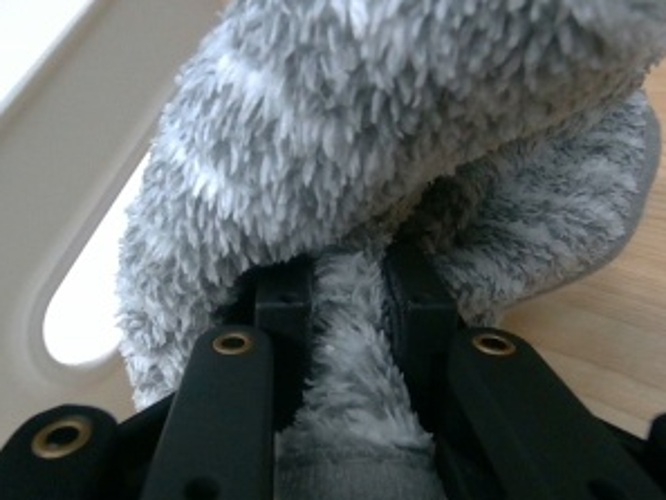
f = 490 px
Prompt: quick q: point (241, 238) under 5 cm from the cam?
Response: no

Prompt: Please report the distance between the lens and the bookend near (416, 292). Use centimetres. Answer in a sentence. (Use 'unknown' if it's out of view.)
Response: unknown

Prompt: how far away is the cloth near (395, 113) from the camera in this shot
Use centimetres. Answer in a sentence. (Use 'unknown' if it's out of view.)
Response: It's 6.6 cm away.

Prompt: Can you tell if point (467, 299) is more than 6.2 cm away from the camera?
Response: yes

